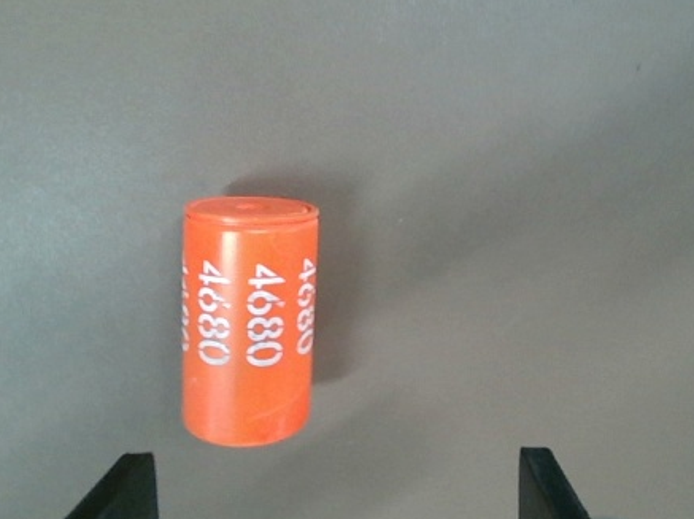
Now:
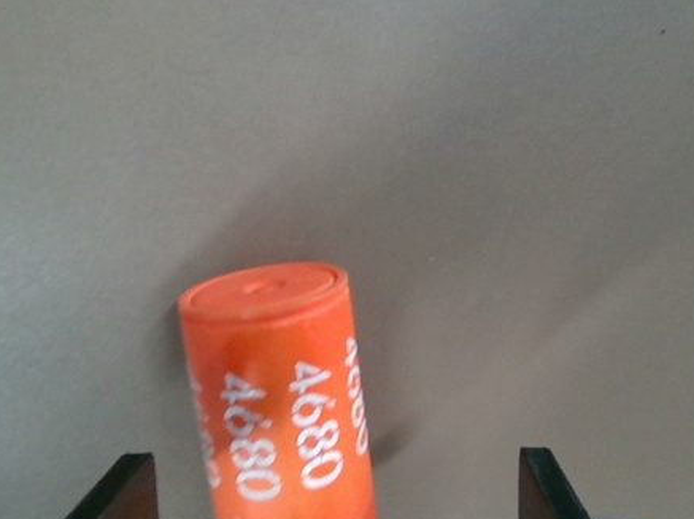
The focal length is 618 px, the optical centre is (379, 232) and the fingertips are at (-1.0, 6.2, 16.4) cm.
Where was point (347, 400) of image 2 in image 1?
[295, 306]
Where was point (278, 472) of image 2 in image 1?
[229, 345]
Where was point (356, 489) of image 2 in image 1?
[291, 378]
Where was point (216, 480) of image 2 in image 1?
[187, 345]
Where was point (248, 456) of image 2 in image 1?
[210, 328]
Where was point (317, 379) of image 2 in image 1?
[272, 281]
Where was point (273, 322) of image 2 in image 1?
[246, 230]
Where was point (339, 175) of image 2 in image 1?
[335, 135]
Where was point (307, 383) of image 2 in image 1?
[263, 282]
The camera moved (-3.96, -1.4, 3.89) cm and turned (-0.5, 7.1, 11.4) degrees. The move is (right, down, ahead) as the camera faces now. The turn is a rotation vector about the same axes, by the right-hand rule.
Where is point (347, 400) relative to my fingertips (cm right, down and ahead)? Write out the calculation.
Same point in image 1: (295, 306)
Lens distortion: small
Corrected for the turn = (295, 306) rotated by (0.5, -7.1, -11.4) degrees = (232, 325)
Parallax in x = 232 - 347 = -115 px
Pixels from centre = 232 - 379 = -147 px
Depth = (focal length · move right - pixels from centre · move ahead) / parallax = (618 · (-3.96) - (-147) · 3.89) / (-115) = (-2447.28 - (-571.83)) / (-115) = -1875.45 / (-115) = 16.3 cm
Right of the camera = (x - centre x) · depth / focal length = (347 - 379) · 16.3 / 618 = -0.8 cm
Down from the camera = (y - centre y) · depth / focal length = (400 - 232) · 16.3 / 618 = 4.4 cm
From the fingertips = (right, down, depth) - fingertips = (-0.8, 4.4, 16.3) - (-1.0, 6.2, 16.4) = (0.2, -1.8, -0.1) cm
Between the fingers? maybe
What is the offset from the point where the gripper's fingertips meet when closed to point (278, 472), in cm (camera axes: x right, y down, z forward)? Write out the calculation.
Same point in image 1: (229, 345)
Lens distortion: small
Corrected for the turn = (229, 345) rotated by (0.5, -7.1, -11.4) degrees = (172, 380)
Parallax in x = 172 - 278 = -106 px
Pixels from centre = 172 - 379 = -207 px
Depth = (focal length · move right - pixels from centre · move ahead) / parallax = (618 · (-3.96) - (-207) · 3.89) / (-106) = (-2447.28 - (-805.23)) / (-106) = -1642.05 / (-106) = 15.5 cm
Right of the camera = (x - centre x) · depth / focal length = (278 - 379) · 15.5 / 618 = -2.5 cm
Down from the camera = (y - centre y) · depth / focal length = (472 - 232) · 15.5 / 618 = 6.0 cm
From the fingertips = (right, down, depth) - fingertips = (-2.5, 6.0, 15.5) - (-1.0, 6.2, 16.4) = (-1.5, -0.2, -0.9) cm
Between the fingers? yes
